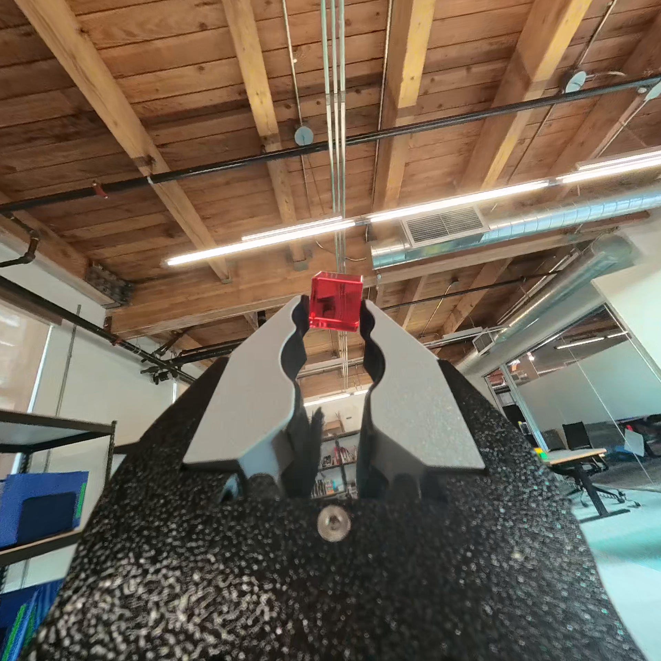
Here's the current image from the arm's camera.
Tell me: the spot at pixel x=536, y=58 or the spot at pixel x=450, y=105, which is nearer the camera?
The spot at pixel x=536, y=58
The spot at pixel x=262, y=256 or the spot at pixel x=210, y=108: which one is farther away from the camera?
The spot at pixel x=262, y=256
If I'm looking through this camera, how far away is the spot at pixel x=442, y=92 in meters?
2.05 m
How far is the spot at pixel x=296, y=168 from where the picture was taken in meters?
2.34 m
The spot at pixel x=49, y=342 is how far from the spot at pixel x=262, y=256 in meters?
2.01 m
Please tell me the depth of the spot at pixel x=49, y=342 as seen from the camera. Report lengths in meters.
2.30 m
